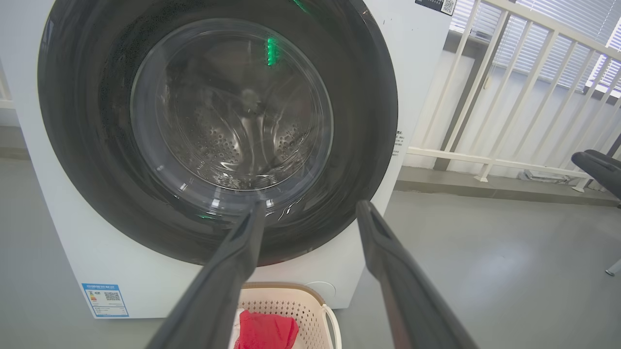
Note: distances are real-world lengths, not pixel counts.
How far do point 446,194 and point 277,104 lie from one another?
1.477 metres

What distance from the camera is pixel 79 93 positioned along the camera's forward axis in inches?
11.10

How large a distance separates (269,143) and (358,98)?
17.1 centimetres

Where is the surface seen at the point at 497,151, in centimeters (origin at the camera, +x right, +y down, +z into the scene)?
(118.7, -21.5, 146.6)

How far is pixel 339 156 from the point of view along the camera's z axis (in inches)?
16.19

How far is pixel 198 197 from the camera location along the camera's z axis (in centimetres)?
42.7

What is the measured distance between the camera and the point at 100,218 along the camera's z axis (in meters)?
0.379

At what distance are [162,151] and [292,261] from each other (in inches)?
12.68

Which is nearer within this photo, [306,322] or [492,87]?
[306,322]

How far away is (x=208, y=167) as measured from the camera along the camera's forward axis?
42.1 cm

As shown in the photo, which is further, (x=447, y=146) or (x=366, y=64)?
(x=447, y=146)

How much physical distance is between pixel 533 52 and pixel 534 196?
0.950m

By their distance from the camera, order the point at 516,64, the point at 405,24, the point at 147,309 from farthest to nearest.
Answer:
1. the point at 516,64
2. the point at 147,309
3. the point at 405,24

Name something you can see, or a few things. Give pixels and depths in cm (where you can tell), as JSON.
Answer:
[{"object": "glass", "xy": [227, 106]}, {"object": "white railing", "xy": [509, 97], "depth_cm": 136.1}]

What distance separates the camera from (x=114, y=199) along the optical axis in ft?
1.167

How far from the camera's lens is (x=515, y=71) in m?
1.297

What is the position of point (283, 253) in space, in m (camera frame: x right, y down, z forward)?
(-0.052, 0.127, 0.433)

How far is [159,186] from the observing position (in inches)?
15.54
